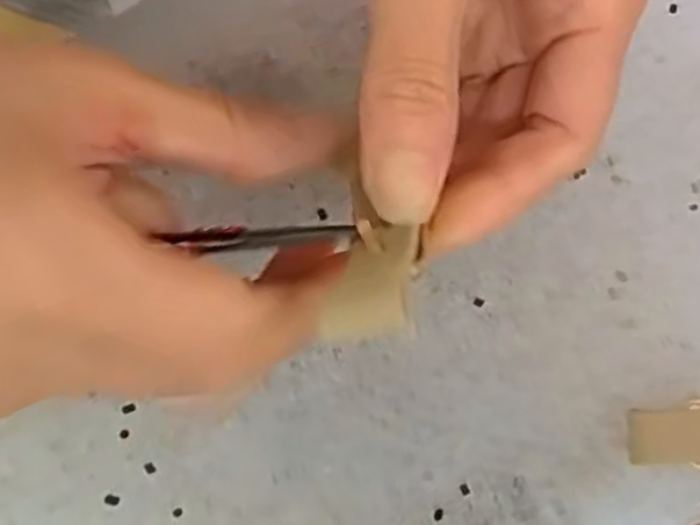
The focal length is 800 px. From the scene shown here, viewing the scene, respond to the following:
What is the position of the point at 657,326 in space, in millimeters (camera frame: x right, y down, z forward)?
(97, 20, 242)

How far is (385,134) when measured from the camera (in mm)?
165

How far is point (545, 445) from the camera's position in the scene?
24.4 centimetres

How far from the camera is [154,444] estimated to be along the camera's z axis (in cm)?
26.5

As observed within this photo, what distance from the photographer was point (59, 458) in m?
0.271

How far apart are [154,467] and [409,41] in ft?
0.537

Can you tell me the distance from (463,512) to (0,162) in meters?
0.160

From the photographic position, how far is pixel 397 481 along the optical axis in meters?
0.251

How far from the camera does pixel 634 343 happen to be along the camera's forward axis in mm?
243

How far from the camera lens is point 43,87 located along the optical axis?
173 millimetres

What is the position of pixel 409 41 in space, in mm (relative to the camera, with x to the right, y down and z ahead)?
(12, -44, 155)

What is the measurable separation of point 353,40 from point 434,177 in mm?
118

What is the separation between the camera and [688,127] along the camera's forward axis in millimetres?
244

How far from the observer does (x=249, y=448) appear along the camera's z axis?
0.852ft

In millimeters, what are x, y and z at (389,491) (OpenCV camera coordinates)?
(14, 67, 252)
